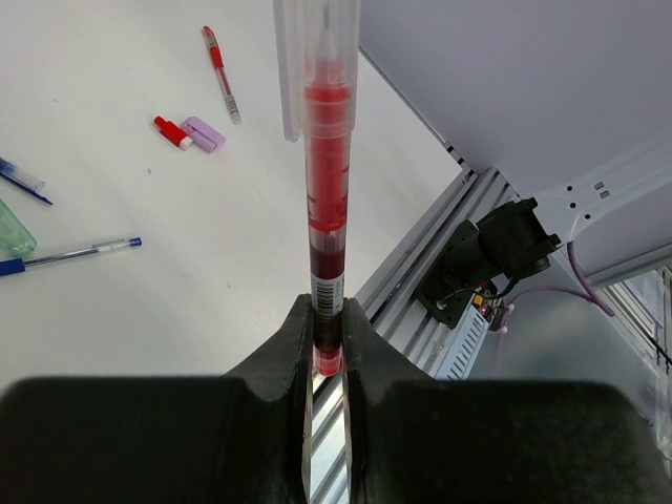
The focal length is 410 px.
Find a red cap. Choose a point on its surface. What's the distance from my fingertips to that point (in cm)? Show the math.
Where the fingertips would meet: pixel (332, 309), depth ≈ 14.9 cm
Red cap: pixel (169, 128), depth ≈ 41.2 cm
Forward = object depth - fingertip depth = 41.2 - 14.9 = 26.3 cm
Right of the fingertips ≈ -16.8 cm
Down from the fingertips ≈ -14.8 cm
Total distance = sqrt(forward^2 + right^2 + down^2) = sqrt(26.3^2 + (-16.8)^2 + (-14.8)^2) = 34.5 cm
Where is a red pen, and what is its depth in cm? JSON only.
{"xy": [215, 55], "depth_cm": 49.9}
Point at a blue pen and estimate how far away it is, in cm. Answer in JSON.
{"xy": [13, 173], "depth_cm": 31.9}
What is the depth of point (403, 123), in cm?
68.3
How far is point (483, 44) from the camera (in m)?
0.69
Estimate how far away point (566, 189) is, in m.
0.43
